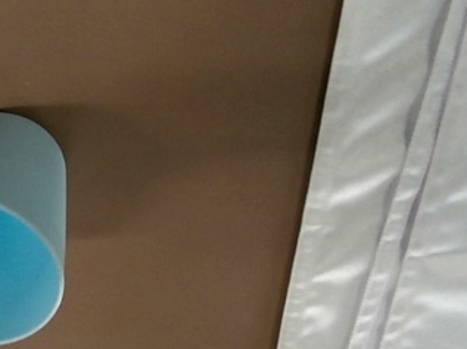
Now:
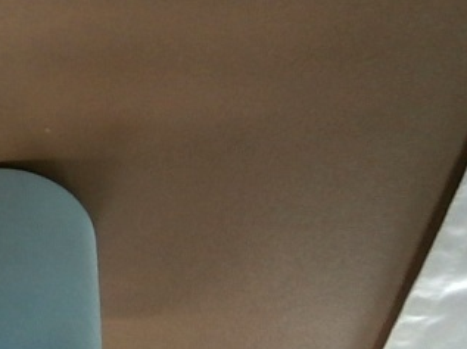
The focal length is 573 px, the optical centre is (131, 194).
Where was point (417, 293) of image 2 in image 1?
[310, 205]
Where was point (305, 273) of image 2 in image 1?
[225, 191]
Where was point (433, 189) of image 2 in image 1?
[306, 118]
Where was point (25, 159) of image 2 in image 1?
[14, 106]
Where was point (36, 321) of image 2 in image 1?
[19, 185]
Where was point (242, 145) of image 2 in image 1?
[165, 88]
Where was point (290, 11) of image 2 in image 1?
out of view
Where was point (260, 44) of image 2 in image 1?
[168, 14]
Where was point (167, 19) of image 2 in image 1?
out of view
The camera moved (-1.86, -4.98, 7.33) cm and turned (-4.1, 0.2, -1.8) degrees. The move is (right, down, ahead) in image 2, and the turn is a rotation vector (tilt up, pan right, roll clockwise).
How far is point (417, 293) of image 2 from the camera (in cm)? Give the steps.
Same point in image 1: (310, 205)
Lens distortion: small
With the camera's turn undone = (310, 205) rotated by (4.1, -0.2, 1.8) degrees = (308, 170)
Disparity in y = 170 − 293 = -123 px
Pixels from centre = 170 − 194 = -24 px
Depth = (focal length × move down − pixels from centre × move ahead) / disparity = (573 × (-4.98) − (-24) × 7.33) / (-123) = (-2853.54 − (-175.92)) / (-123) = -2677.62 / (-123) = 21.8 cm
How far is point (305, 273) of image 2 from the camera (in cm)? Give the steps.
Same point in image 1: (225, 191)
Lens distortion: small
With the camera's turn undone = (225, 191) rotated by (4.1, -0.2, 1.8) degrees = (224, 153)
Disparity in y = 153 − 273 = -120 px
Pixels from centre = 153 − 194 = -41 px
Depth = (focal length × move down − pixels from centre × move ahead) / disparity = (573 × (-4.98) − (-41) × 7.33) / (-120) = (-2853.54 − (-300.53)) / (-120) = -2553.01 / (-120) = 21.3 cm
